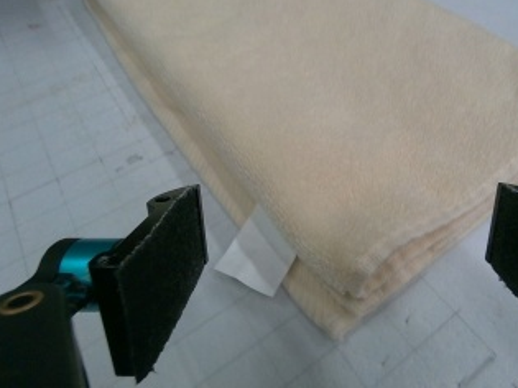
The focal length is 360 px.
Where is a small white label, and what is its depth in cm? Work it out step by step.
Location: (255, 258)
Endpoints: (236, 236), (286, 271)
Size in the image = √((286 - 236)² + (271 - 236)²) = 61 px
True size ≈ 2.7 cm
Distance = focal length · true size / size in the image = 360 · 2.7 / 61 = 15.9 cm
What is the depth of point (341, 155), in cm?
16.3
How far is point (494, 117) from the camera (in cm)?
17.7
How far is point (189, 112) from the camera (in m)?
0.19
